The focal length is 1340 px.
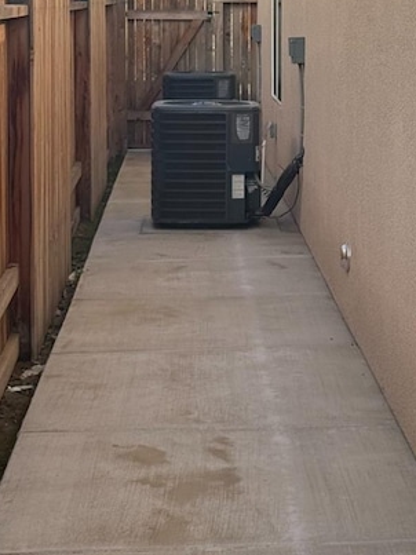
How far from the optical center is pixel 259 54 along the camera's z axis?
16.8 m

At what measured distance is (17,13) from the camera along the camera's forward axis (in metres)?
6.69

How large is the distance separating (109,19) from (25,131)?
32.8ft

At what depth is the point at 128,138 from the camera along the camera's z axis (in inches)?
692

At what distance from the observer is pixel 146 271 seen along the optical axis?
9.40 metres

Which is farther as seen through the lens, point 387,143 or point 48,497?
point 387,143

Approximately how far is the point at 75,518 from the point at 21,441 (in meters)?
0.91

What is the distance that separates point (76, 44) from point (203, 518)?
7.55m

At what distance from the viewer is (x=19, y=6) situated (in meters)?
6.86

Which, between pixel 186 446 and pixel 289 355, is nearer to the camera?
pixel 186 446

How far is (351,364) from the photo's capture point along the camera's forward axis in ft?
22.9

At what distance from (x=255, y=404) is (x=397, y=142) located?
1382mm

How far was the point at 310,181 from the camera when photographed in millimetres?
10204

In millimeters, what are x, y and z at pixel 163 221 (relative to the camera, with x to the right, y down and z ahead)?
(-375, -475, 11264)

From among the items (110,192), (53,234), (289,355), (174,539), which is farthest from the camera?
(110,192)

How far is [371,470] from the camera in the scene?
17.8ft

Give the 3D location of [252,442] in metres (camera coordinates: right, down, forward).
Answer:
(0.19, 0.70, 5.74)

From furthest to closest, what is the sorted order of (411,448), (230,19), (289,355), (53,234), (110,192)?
(230,19) > (110,192) > (53,234) > (289,355) > (411,448)

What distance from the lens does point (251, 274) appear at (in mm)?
9343

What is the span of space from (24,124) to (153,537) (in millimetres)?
2993

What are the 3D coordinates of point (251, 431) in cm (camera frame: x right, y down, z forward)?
(19, 67, 589)

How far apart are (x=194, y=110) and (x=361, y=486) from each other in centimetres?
634

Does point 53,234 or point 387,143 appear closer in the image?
point 387,143
